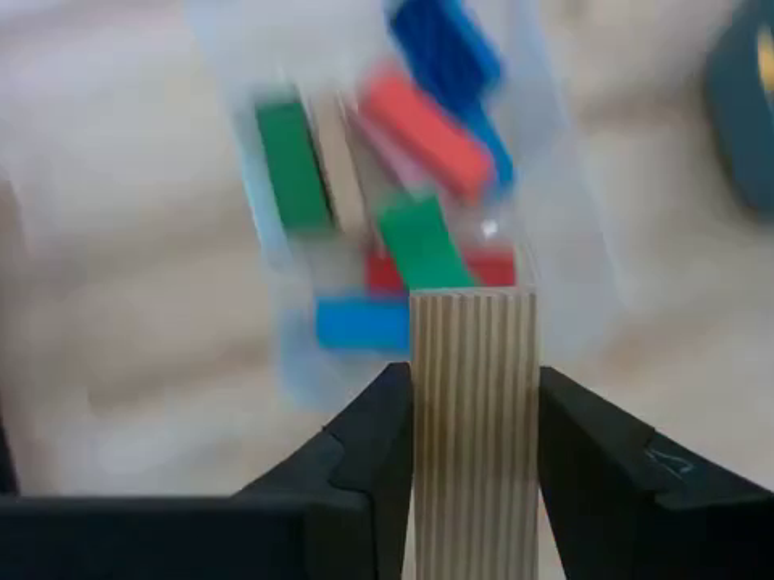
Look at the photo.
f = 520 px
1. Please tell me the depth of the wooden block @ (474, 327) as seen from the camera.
approx. 3.9 inches
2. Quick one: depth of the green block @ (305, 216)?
approx. 10.3 inches
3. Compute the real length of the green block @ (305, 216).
approx. 2.7 inches
